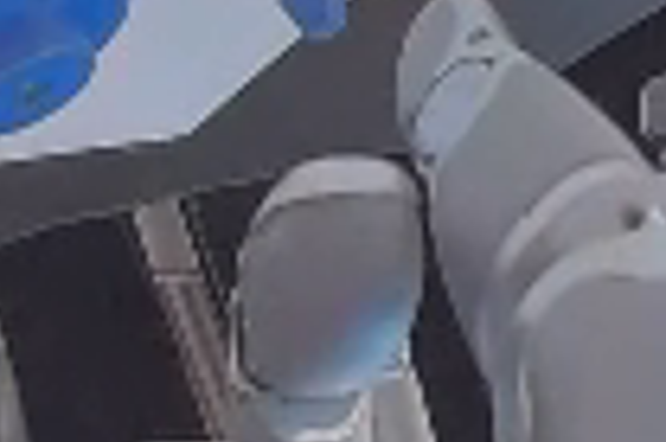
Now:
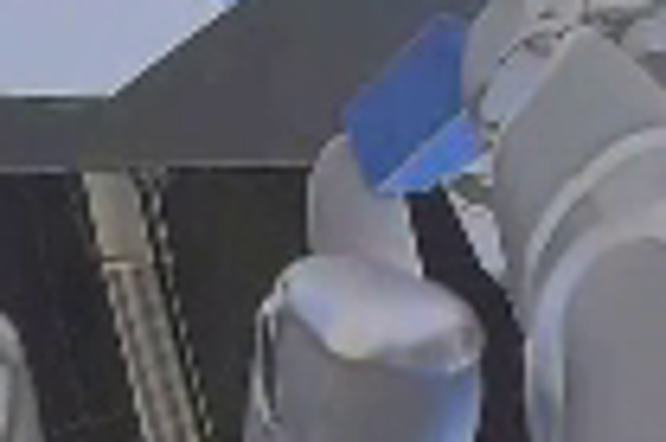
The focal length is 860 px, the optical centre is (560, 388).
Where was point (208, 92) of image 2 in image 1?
[277, 116]
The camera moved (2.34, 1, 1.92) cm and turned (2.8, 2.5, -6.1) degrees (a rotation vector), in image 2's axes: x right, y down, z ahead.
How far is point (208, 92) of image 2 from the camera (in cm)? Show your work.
Match in image 1: (277, 116)
Lens distortion: too large to triangulate
Estimated depth ≈ 37.4 cm
